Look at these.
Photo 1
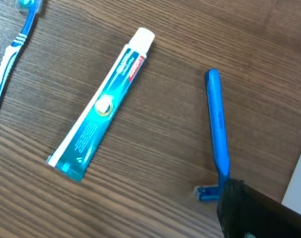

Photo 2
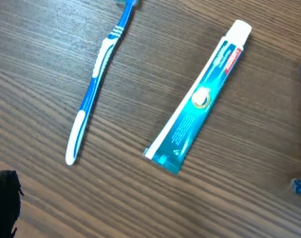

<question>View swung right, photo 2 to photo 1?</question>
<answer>Yes</answer>
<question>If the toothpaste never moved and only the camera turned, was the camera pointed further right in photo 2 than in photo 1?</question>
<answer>No</answer>
